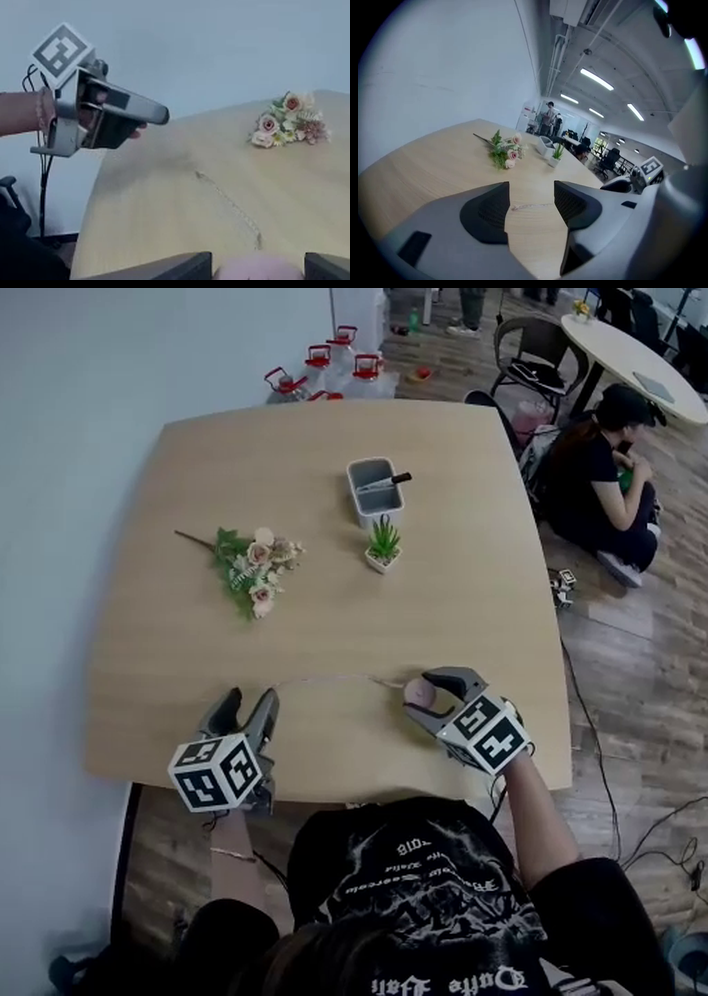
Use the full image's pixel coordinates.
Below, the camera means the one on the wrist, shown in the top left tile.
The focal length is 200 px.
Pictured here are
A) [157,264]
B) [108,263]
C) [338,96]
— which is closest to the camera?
[157,264]

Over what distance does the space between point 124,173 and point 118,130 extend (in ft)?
0.533

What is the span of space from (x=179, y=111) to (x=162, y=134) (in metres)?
0.378

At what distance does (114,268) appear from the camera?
216 millimetres

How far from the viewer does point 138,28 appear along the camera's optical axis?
88.5 centimetres

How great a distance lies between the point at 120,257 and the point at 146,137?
1.465 feet

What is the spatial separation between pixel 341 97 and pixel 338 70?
32.7 cm

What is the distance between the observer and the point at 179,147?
499 millimetres

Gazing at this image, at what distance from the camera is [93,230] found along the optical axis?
29.3 centimetres

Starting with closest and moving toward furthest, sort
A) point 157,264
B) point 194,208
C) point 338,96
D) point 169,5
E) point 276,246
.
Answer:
point 157,264, point 276,246, point 194,208, point 338,96, point 169,5

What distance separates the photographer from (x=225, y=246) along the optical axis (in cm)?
19.6

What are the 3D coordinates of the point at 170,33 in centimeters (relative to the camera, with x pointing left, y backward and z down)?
(4.5, -87.5, -47.4)

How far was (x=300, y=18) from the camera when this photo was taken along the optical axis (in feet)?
2.477

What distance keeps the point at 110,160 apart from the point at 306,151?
1.559ft

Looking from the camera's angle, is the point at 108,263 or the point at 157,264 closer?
the point at 157,264

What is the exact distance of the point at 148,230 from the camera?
260 mm

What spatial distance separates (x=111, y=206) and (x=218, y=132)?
322mm

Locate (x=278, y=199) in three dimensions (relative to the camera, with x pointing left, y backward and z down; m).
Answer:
(-0.136, -0.233, 0.082)

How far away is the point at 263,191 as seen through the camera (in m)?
0.258

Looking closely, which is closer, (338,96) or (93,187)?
(93,187)

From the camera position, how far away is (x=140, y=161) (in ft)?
1.576

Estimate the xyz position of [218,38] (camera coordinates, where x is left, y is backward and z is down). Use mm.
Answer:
(-171, -854, -467)
